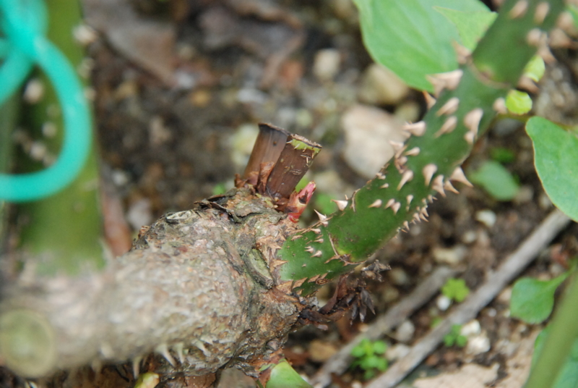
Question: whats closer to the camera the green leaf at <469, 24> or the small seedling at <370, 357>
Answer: the green leaf

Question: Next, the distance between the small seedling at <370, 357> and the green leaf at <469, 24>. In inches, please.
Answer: 3.6 inches

